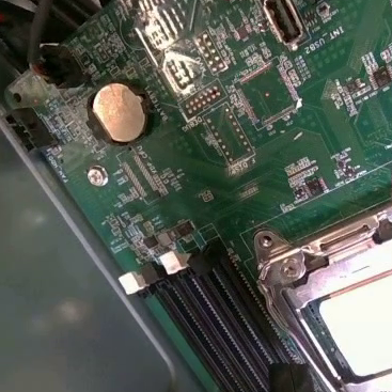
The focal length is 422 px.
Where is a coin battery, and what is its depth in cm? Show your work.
Pixel: (117, 111)
Opposite edges: (105, 85), (137, 137)
Span in pixels = sqrt((137 - 105)**2 + (137 - 85)**2) = 61 px
Actual span ~ 2.0 cm
Depth = focal length * actual span / span in pixels = 422 * 2.0 / 61 = 13.8 cm
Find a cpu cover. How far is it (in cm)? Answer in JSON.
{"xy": [310, 265], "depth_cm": 15.8}
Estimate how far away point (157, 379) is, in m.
0.176
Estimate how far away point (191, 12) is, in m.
0.133
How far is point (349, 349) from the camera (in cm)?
16.4
